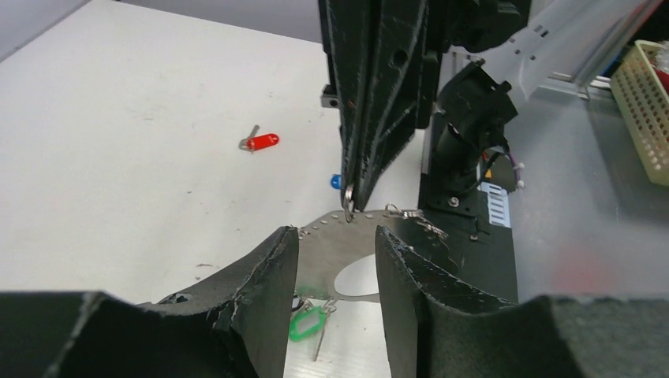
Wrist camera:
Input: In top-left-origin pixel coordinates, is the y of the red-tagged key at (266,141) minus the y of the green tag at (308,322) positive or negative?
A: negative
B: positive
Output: A
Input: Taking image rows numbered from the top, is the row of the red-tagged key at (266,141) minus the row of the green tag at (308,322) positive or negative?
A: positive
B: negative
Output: B
